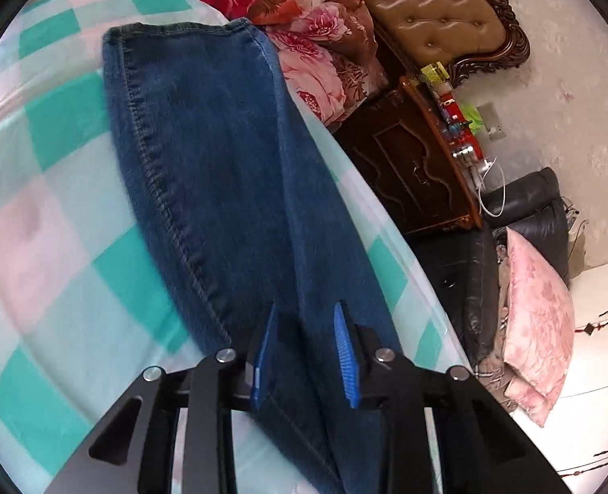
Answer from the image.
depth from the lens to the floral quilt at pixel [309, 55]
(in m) 0.45 m
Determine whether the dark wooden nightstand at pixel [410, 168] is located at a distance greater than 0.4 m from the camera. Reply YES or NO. YES
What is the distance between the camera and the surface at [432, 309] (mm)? 239 mm
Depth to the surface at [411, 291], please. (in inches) 9 in
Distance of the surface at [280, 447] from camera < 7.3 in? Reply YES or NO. YES
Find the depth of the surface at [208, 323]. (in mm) 104 mm
